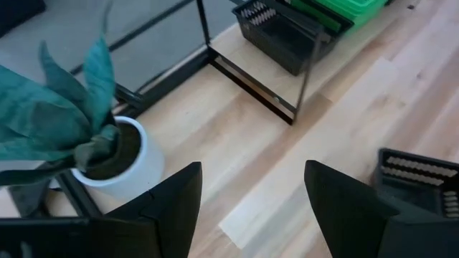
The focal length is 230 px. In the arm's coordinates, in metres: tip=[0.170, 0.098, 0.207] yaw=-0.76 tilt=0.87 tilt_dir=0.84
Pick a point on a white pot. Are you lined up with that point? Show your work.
White pot: at (125, 186)
Going straight down, the gripper lands at: (246, 232)
Error right in the image ≈ -0.152 m
Error up in the image ≈ 0.048 m
Image right, in the arm's axes = (cos(yaw), sin(yaw)) = (cos(-0.76), sin(-0.76)) = (0.725, -0.689)
Image up, in the arm's axes = (-sin(yaw), cos(yaw)) = (0.689, 0.725)
Move = error right × image right + error up × image up = -0.152 × (0.725, -0.689) + 0.048 × (0.689, 0.725) = (-0.077, 0.140) m
New position = tip + move = (0.170, 0.098) + (-0.077, 0.140) = (0.093, 0.238) m
Length of the move = √((-0.077)² + 0.140²) = 0.160 m
Lined up (within 0.02 m)? 0.160 ≥ 0.02, so no
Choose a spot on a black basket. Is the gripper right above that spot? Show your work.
Black basket: at (417, 178)
Going straight down, the gripper lands at: (246, 232)
Error right in the image ≈ 0.231 m
Error up in the image ≈ 0.061 m
Image right, in the arm's axes = (cos(yaw), sin(yaw)) = (cos(-0.76), sin(-0.76)) = (0.725, -0.689)
Image up, in the arm's axes = (-sin(yaw), cos(yaw)) = (0.689, 0.725)
Move = error right × image right + error up × image up = 0.231 × (0.725, -0.689) + 0.061 × (0.689, 0.725) = (0.210, -0.115) m
New position = tip + move = (0.170, 0.098) + (0.210, -0.115) = (0.380, -0.017) m
Length of the move = √(0.210² + (-0.115)²) = 0.239 m
Lined up (within 0.02 m)? 0.239 ≥ 0.02, so no
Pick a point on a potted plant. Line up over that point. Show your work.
Potted plant: at (61, 129)
Going straight down, the gripper lands at: (246, 232)
Error right in the image ≈ -0.167 m
Error up in the image ≈ 0.069 m
Image right, in the arm's axes = (cos(yaw), sin(yaw)) = (cos(-0.76), sin(-0.76)) = (0.725, -0.689)
Image up, in the arm's axes = (-sin(yaw), cos(yaw)) = (0.689, 0.725)
Move = error right × image right + error up × image up = -0.167 × (0.725, -0.689) + 0.069 × (0.689, 0.725) = (-0.074, 0.165) m
New position = tip + move = (0.170, 0.098) + (-0.074, 0.165) = (0.096, 0.263) m
Length of the move = √((-0.074)² + 0.165²) = 0.181 m
Lined up before the move (within 0.02 m)? 0.181 ≥ 0.02, so no
